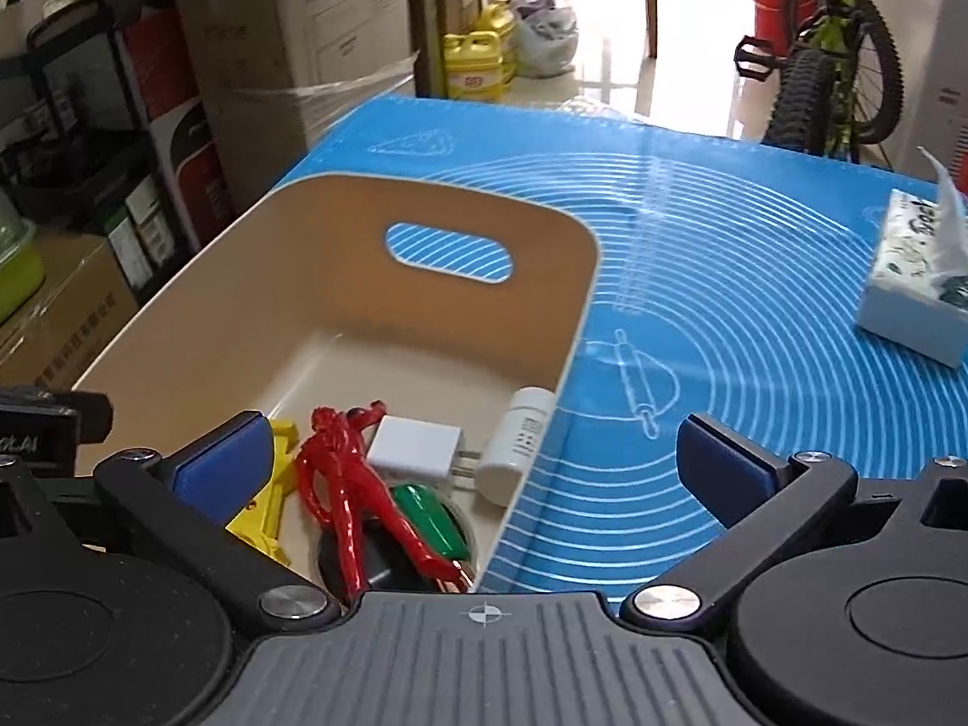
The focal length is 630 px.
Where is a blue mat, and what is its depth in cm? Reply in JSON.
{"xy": [743, 289], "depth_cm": 43.9}
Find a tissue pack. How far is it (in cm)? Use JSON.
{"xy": [925, 285], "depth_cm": 35.3}
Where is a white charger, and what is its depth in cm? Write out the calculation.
Location: (417, 446)
Edges: (369, 446), (455, 460)
Size in the image = √((455 - 369)² + (460 - 446)²) = 87 px
Physical size ≈ 4.6 cm
Distance = focal length · physical size / size in the image = 630 · 4.6 / 87 = 33.3 cm
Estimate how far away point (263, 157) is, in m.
1.107
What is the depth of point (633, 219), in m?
0.508
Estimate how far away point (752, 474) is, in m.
0.099
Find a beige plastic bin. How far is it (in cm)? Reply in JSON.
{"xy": [218, 263], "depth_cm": 32.3}
